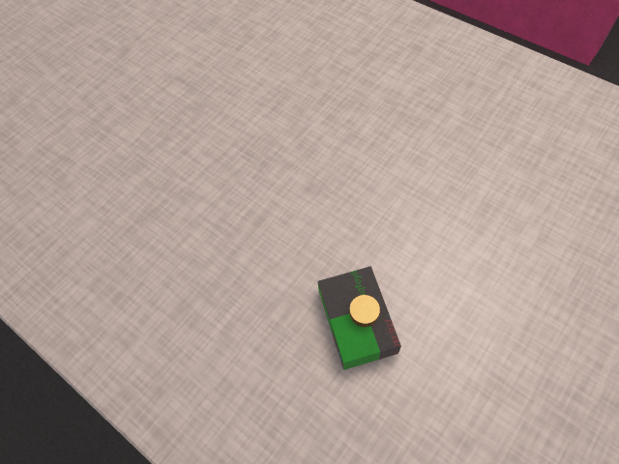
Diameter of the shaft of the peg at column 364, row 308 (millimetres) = 21
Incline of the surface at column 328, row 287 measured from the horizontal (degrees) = 0
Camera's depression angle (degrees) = 61
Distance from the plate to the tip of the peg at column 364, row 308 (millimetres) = 9
